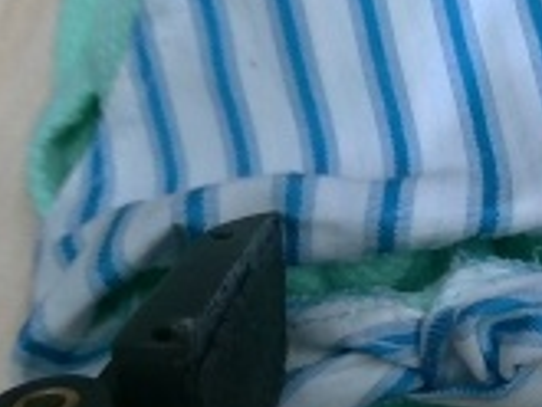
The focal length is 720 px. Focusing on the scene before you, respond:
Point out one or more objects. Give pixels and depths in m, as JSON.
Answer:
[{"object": "striped cloth", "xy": [504, 369], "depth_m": 0.088}]

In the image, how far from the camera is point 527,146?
95mm

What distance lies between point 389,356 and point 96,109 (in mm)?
82

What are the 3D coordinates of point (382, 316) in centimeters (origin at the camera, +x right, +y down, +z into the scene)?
(1.5, 1.5, 9.6)

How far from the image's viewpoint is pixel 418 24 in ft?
0.33

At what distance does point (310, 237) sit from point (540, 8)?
0.05 m

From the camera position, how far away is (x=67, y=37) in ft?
0.52

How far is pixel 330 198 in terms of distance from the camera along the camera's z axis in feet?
0.33

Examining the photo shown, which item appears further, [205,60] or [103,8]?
[103,8]

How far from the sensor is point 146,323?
0.07 metres

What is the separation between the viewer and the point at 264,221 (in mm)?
95

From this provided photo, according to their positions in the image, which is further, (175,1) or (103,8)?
(103,8)

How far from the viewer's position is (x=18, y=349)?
0.398ft

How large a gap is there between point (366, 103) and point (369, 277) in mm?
27

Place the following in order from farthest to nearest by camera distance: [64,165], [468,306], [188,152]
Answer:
[64,165] → [188,152] → [468,306]

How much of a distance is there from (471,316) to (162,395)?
0.04 meters

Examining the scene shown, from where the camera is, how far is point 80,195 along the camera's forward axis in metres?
0.12

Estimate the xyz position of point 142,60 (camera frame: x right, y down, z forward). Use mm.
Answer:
(-19, -22, 116)
